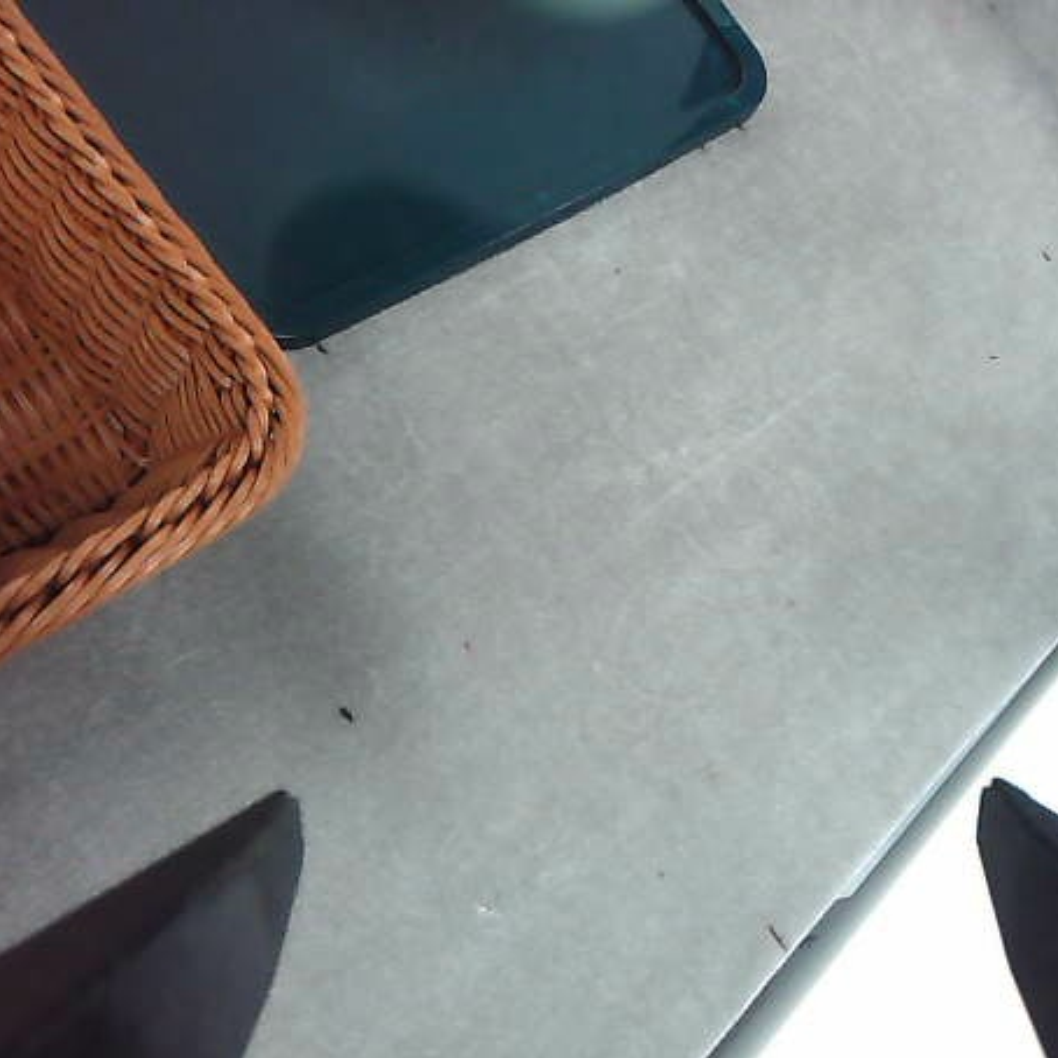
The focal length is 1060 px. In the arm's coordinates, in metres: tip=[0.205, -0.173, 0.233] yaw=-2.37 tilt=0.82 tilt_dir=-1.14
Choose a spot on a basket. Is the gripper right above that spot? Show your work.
Basket: at (96, 413)
Where the gripper would land: (403, 936)
Offset right in the picture ≈ -0.103 m
Offset up in the picture ≈ 0.141 m
Picture right, in the arm's axes = (cos(yaw), sin(yaw)) = (cos(-2.37), sin(-2.37)) = (-0.717, -0.697)
Picture up, in the arm's axes = (-sin(yaw), cos(yaw)) = (0.697, -0.717)
Move = offset right * picture right + offset up * picture up = -0.103 * (-0.717, -0.697) + 0.141 * (0.697, -0.717) = (0.172, -0.029) m
New position = tip + move = (0.205, -0.173) + (0.172, -0.029) = (0.377, -0.202) m
Distance to move = sqrt(0.172^2 + (-0.029)^2) = 0.174 m
Lined up (within 0.02 m)? 0.174 >= 0.02, so no
